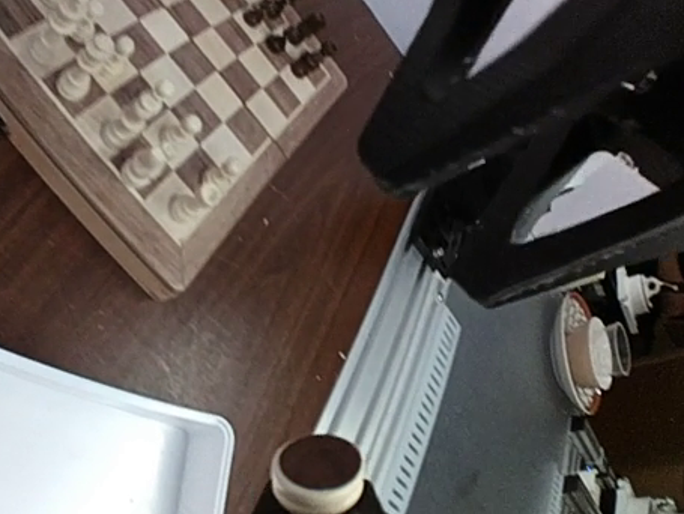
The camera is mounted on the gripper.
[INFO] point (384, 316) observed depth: 44.6 centimeters
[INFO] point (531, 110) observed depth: 7.1 centimeters
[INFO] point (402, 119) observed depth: 8.4 centimeters
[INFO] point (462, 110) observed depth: 7.5 centimeters
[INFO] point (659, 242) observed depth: 9.8 centimeters
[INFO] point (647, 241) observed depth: 9.8 centimeters
